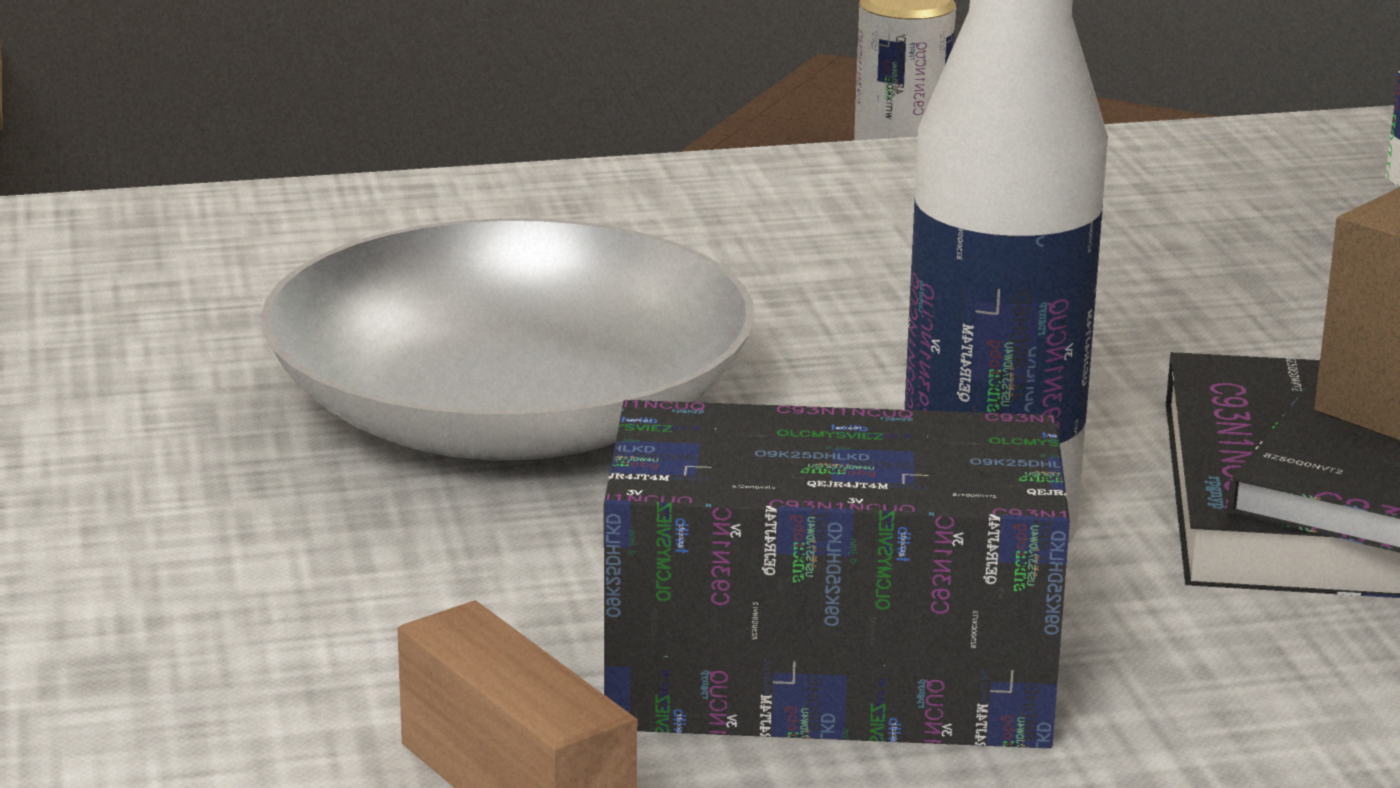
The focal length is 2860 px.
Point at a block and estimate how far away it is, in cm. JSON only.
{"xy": [505, 709], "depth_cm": 77.4}
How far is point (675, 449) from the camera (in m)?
0.839
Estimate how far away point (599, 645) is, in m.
0.886
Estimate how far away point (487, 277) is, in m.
1.095
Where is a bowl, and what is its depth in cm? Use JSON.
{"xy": [505, 333], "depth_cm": 108.4}
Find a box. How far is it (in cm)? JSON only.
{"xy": [835, 573], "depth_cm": 81.4}
